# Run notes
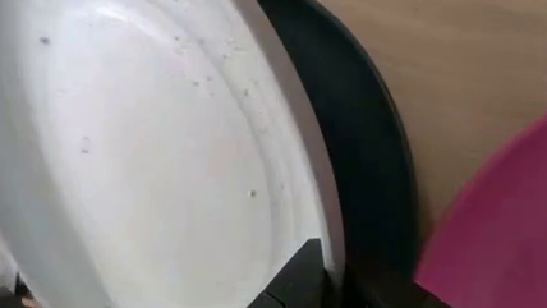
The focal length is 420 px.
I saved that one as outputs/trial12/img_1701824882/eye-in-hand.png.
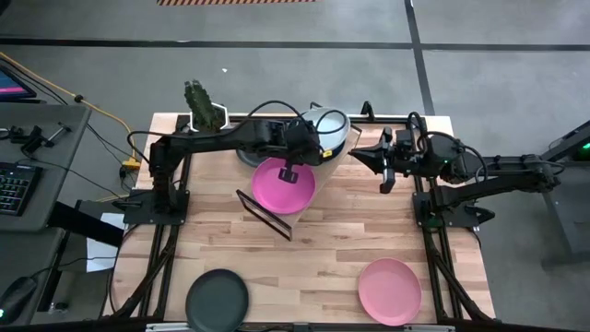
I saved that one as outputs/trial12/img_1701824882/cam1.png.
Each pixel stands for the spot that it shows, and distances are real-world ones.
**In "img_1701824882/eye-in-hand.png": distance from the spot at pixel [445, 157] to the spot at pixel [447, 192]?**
0.012 meters.

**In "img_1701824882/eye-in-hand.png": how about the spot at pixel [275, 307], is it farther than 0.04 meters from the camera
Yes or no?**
Yes.

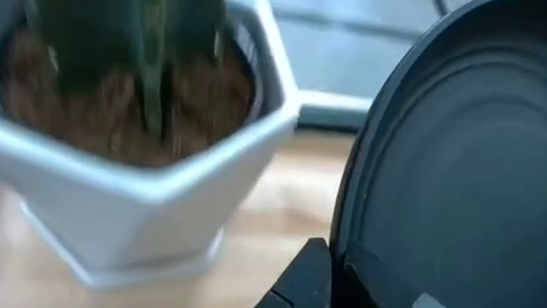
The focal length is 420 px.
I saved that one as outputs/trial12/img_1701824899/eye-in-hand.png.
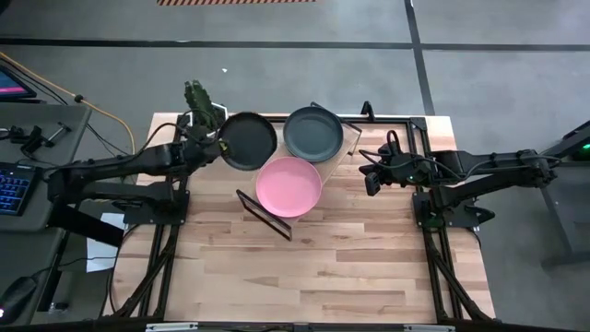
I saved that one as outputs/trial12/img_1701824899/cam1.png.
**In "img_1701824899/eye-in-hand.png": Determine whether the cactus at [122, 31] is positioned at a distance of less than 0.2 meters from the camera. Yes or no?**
Yes.

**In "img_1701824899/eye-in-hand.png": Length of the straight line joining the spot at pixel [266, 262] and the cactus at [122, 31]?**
0.184 meters.

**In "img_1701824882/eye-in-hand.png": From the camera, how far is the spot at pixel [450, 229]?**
0.122 meters.

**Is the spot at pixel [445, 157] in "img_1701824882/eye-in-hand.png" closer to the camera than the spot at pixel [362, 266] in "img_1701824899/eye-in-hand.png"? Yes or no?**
No.

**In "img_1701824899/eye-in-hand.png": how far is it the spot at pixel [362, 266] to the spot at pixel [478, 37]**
0.090 meters.

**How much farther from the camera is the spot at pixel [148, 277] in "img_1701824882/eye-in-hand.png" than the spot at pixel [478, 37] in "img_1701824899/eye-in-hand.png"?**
0.026 meters.

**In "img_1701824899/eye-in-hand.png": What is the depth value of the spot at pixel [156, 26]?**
0.160 meters.

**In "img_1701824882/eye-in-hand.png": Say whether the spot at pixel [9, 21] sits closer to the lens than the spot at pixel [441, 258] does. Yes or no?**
No.

